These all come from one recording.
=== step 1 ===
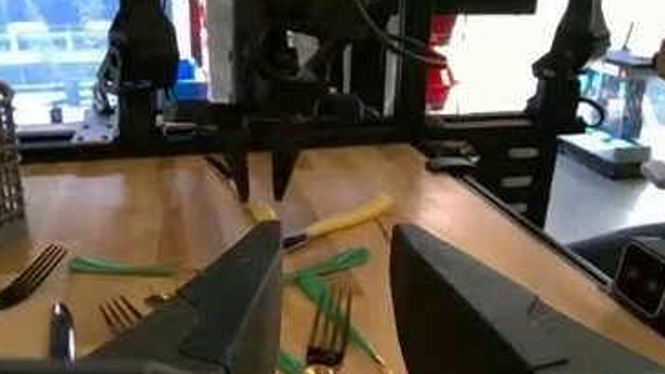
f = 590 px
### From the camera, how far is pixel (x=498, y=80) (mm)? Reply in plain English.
2584 mm.

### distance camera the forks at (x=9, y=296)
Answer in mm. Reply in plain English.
Its depth is about 434 mm.

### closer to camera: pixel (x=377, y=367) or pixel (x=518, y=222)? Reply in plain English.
Pixel (x=377, y=367) sits closer.

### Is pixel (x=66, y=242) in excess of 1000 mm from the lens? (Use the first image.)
No.

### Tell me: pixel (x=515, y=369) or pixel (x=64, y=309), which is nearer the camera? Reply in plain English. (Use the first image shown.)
The nearer one is pixel (x=515, y=369).

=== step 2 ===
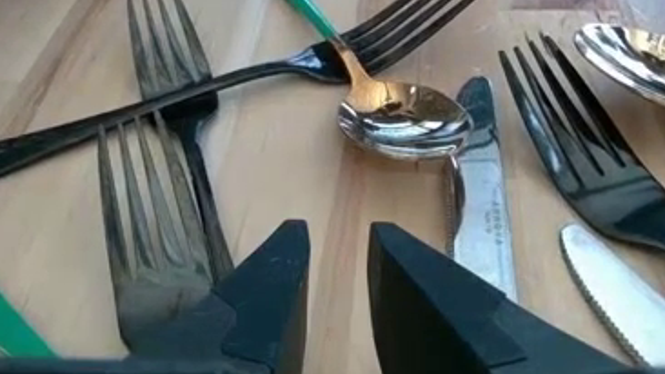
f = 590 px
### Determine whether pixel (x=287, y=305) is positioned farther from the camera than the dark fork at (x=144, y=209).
No.

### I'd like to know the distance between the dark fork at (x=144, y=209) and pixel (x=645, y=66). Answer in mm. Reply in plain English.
158 mm or so.

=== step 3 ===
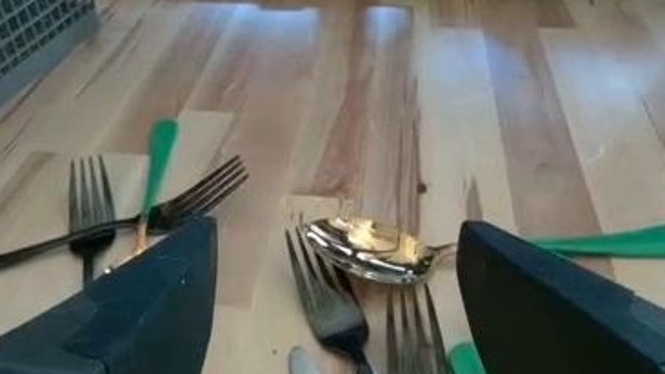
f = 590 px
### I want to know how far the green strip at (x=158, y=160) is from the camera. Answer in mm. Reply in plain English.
Its depth is about 372 mm.

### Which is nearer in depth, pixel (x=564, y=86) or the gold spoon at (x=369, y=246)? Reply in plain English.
The gold spoon at (x=369, y=246) is nearer the lens.

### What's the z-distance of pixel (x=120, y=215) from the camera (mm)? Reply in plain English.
337 mm, roughly.

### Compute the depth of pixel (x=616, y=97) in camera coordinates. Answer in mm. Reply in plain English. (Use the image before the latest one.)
Maybe 195 mm.

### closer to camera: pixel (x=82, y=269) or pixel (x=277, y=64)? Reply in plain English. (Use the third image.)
Pixel (x=82, y=269), by the look of it.

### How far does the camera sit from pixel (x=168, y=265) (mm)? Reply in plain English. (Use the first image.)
I'd estimate 488 mm.

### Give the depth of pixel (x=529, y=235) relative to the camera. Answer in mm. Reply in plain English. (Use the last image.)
About 324 mm.

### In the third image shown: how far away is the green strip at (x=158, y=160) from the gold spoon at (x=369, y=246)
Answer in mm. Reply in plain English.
Around 158 mm, point to point.

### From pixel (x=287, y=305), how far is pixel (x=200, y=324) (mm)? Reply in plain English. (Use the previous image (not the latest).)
Around 11 mm, point to point.

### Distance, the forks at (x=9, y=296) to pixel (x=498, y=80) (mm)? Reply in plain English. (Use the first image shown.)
My estimate is 2417 mm.

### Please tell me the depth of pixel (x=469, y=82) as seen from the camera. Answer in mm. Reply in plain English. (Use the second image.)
Estimated at 204 mm.

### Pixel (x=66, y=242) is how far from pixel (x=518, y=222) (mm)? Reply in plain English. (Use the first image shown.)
429 mm

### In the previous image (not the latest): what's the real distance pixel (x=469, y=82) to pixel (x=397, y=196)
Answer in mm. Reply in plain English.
About 55 mm, straight-line.

